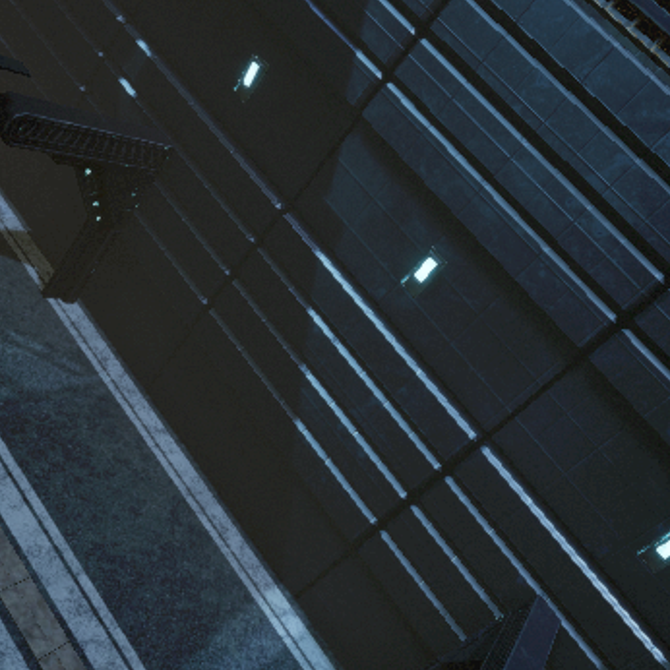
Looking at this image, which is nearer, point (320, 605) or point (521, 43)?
point (521, 43)

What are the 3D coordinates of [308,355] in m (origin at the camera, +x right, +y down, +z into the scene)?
(-0.47, 0.42, 12.57)

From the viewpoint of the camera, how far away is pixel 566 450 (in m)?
10.3

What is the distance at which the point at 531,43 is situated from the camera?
9855mm

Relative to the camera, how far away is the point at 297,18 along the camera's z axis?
1196 cm

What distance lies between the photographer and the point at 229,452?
14.2m

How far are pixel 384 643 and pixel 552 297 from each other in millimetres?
7848

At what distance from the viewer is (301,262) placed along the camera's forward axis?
490 inches

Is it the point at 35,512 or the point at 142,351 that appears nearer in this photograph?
the point at 35,512

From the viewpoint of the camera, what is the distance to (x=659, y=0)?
9.35 metres

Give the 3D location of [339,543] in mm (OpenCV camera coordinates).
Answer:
(152, 4345, 12884)

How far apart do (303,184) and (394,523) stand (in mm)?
6923

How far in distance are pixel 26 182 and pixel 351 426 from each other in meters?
11.1

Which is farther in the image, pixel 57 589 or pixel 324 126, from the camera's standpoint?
pixel 324 126

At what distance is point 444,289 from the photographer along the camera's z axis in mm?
11179

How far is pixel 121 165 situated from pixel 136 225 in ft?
5.80

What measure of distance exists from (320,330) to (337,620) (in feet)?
20.4

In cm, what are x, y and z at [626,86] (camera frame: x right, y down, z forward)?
(445, -377, 915)

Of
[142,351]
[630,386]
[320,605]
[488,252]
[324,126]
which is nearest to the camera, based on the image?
[630,386]

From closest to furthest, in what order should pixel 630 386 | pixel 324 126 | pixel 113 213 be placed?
pixel 630 386 → pixel 324 126 → pixel 113 213

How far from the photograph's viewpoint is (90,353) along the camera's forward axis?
15088mm

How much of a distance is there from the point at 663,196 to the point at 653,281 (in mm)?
1282

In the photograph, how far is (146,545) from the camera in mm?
12399
